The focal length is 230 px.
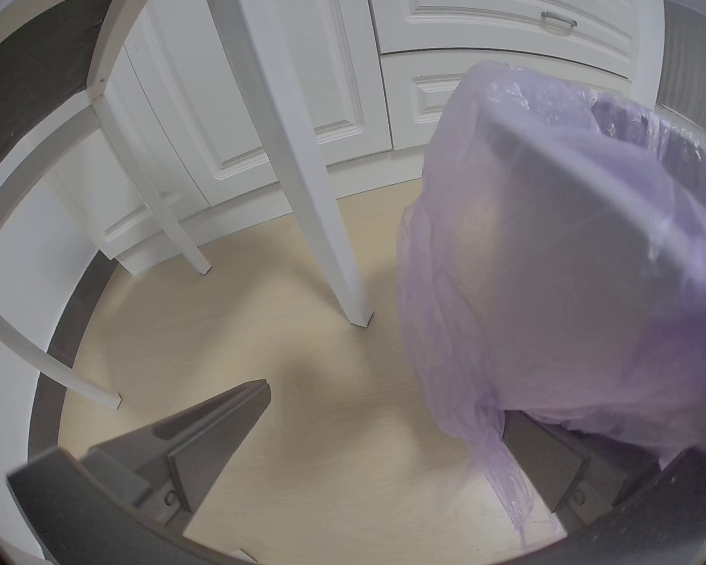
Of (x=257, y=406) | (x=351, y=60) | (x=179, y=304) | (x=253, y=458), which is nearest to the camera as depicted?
(x=257, y=406)

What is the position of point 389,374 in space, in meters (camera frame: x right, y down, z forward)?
(0.039, 0.103, 0.245)

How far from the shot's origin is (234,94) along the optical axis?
293mm

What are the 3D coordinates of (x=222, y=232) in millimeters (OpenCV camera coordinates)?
(-316, -117, 510)

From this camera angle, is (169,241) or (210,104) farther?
(169,241)

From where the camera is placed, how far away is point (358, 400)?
23.5cm

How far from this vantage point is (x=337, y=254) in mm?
190

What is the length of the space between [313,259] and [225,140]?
0.278 metres

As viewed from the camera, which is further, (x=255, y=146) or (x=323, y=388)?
(x=255, y=146)

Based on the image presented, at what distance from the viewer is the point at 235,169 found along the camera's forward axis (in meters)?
0.396

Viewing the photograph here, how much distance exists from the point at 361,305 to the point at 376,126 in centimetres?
34.0

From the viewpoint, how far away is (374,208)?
44.5 centimetres

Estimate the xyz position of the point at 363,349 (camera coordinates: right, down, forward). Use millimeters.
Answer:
(12, 80, 271)

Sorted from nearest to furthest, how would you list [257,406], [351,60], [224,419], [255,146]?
[224,419]
[257,406]
[351,60]
[255,146]

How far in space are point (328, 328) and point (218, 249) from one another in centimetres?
36.3

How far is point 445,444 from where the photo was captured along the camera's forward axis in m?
0.186

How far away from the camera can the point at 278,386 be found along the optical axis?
0.265m

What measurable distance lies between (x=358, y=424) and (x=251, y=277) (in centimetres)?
30.4

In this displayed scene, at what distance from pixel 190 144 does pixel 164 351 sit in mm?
376

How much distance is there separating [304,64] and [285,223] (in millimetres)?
309

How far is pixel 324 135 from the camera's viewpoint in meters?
0.379

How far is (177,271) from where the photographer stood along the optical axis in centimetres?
48.4

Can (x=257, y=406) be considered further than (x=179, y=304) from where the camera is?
No
